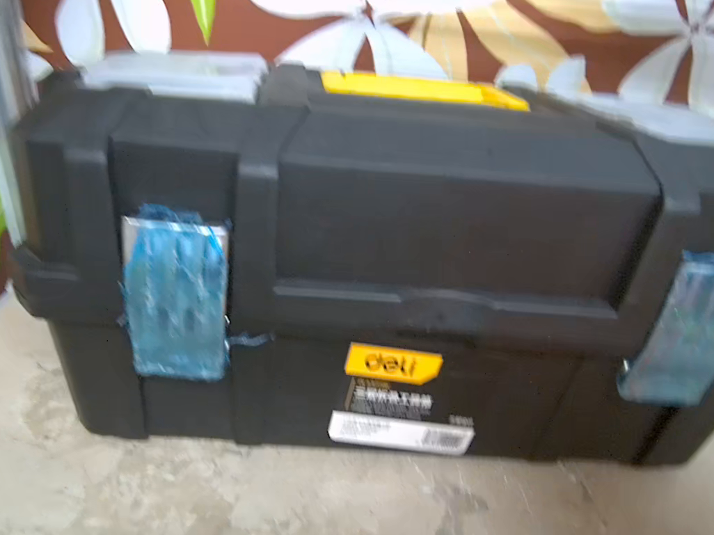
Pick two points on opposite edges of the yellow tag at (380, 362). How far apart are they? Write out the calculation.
True span ≈ 5.0 cm
Opposite edges: (347, 358), (439, 371)
Span in pixels = √((439 - 347)² + (371 - 358)²) = 93 px
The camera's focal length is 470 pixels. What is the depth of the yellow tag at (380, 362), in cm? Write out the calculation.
Distance = focal length · true span / span in pixels = 470 · 5.0 / 93 = 25.3 cm
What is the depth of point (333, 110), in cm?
20.9
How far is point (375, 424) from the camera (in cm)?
27.4
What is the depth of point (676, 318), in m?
0.22
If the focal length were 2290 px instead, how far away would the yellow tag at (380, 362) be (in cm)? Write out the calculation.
Distance = focal length · true span / span in pixels = 2290 · 5.0 / 93 = 123.1 cm
